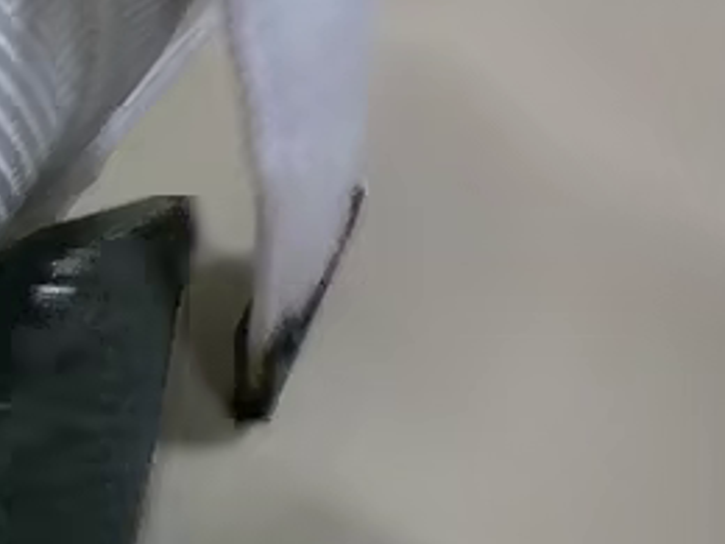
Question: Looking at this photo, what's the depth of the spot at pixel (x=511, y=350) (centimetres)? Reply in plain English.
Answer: The spot at pixel (x=511, y=350) is at a depth of 12.9 centimetres.

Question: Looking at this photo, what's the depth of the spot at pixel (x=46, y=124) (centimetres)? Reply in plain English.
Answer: The spot at pixel (x=46, y=124) is at a depth of 7.4 centimetres.

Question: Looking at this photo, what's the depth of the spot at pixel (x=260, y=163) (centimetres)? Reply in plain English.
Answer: The spot at pixel (x=260, y=163) is at a depth of 8.8 centimetres.

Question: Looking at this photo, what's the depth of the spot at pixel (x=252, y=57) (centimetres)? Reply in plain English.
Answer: The spot at pixel (x=252, y=57) is at a depth of 7.7 centimetres.

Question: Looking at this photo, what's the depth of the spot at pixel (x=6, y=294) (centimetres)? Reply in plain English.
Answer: The spot at pixel (x=6, y=294) is at a depth of 7.5 centimetres.

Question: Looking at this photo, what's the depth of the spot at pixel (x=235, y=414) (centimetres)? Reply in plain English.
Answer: The spot at pixel (x=235, y=414) is at a depth of 10.7 centimetres.

